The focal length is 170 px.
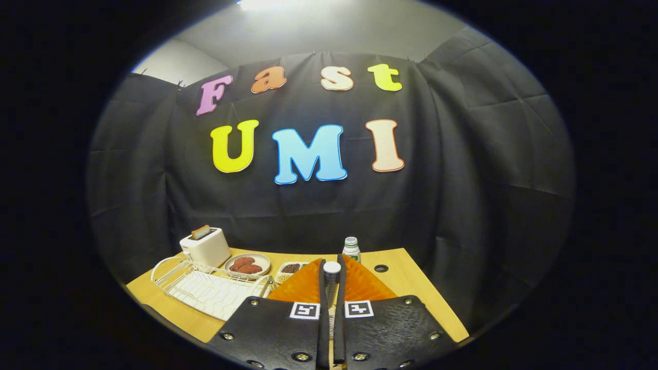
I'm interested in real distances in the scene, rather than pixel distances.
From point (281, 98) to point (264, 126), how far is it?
0.629 feet

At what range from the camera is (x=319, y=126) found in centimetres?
73.4

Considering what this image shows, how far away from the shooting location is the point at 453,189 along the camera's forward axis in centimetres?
65.3

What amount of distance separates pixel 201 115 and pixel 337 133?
0.838 meters

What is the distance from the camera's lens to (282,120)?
2.361 ft

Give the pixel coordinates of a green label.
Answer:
[353, 257]

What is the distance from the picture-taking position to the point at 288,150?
0.740m

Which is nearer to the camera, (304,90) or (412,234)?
(304,90)

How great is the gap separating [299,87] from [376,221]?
0.874m

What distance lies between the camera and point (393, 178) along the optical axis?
0.773 m

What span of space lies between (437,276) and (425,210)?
439 millimetres

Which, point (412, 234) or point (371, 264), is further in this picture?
point (412, 234)

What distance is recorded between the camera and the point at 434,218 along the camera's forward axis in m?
0.761

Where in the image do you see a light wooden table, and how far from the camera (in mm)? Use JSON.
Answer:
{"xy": [411, 288], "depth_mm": 405}

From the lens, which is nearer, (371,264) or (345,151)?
(371,264)

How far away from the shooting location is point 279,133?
72.6 centimetres

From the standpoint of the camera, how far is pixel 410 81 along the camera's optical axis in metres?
0.700

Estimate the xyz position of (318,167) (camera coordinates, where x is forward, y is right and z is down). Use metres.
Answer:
(0.759, -0.070, -0.125)

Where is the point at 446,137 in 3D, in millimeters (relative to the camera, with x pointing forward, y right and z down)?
(662, 566, -311)
